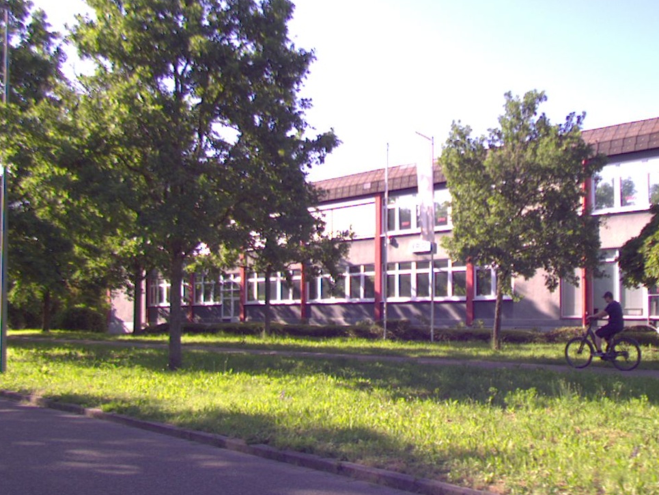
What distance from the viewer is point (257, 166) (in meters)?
15.7

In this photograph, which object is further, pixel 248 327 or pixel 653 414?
pixel 248 327

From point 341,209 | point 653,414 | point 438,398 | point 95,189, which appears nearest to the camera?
point 653,414

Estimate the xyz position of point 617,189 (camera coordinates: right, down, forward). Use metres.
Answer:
(11.63, -2.30, 26.54)

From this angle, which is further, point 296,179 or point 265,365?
point 265,365

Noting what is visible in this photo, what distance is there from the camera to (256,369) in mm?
15974

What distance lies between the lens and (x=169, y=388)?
1277 centimetres

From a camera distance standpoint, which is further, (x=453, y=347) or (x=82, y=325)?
(x=82, y=325)

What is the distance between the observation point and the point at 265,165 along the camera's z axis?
15.5m

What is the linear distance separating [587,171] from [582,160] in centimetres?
126

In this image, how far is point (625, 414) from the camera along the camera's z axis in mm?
8811

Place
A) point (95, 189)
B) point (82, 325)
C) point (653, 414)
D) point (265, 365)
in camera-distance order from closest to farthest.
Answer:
1. point (653, 414)
2. point (95, 189)
3. point (265, 365)
4. point (82, 325)

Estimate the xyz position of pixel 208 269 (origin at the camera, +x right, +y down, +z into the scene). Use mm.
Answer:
(-5249, 957, 31325)

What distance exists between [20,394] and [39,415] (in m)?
2.71

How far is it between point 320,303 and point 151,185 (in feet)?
76.7

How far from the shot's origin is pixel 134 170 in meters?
19.0

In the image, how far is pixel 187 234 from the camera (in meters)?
15.5

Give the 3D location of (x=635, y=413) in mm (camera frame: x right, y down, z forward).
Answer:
(4212, 2210, 8810)

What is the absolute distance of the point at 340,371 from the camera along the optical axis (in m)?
14.6

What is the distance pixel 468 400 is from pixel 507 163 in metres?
11.4

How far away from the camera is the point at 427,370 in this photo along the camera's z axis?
15205 mm

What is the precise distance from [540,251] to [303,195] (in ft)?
29.8

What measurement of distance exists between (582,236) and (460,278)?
64.3 ft
